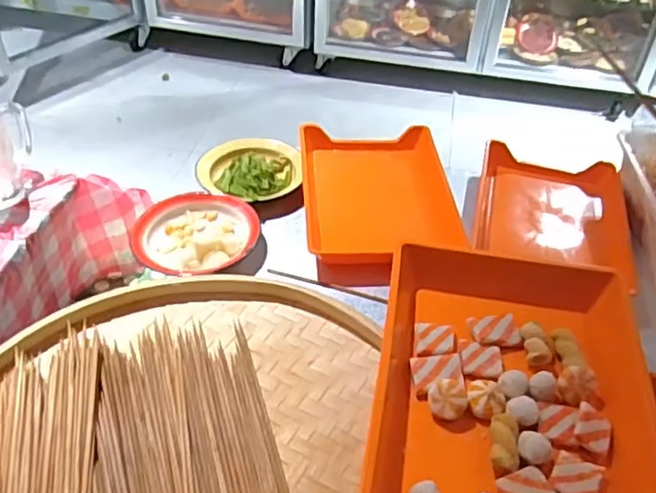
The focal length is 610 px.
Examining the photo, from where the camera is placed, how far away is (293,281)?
743mm

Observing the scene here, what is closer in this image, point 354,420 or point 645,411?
point 645,411

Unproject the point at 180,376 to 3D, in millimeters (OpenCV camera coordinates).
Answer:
(-149, 133, 639)

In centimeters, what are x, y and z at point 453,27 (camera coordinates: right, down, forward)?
(47.3, -81.6, 224.8)

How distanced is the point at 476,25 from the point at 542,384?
1.723m

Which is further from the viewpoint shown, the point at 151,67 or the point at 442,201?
the point at 151,67

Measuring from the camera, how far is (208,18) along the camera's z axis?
2.426 meters

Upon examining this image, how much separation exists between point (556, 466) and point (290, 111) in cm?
179.5

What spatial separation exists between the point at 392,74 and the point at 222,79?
0.642 meters

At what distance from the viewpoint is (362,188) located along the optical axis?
2.927ft

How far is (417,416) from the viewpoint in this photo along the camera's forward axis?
1.881 feet

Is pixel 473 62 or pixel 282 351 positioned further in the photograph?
pixel 473 62

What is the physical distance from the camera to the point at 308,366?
658 mm

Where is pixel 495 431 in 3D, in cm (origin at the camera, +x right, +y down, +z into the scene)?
(15.4, 16.9, 54.9)

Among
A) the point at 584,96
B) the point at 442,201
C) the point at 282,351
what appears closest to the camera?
the point at 282,351

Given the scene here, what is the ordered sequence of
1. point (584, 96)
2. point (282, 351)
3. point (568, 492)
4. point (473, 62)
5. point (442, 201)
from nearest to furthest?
point (568, 492)
point (282, 351)
point (442, 201)
point (473, 62)
point (584, 96)

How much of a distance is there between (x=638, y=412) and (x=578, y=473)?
3.17 inches

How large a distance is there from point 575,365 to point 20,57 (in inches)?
97.60

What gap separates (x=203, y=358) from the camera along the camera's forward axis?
65.8cm

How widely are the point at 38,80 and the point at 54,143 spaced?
628 mm

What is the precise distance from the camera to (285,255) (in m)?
0.790

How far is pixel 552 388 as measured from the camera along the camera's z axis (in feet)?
1.937

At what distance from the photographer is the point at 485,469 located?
535 mm
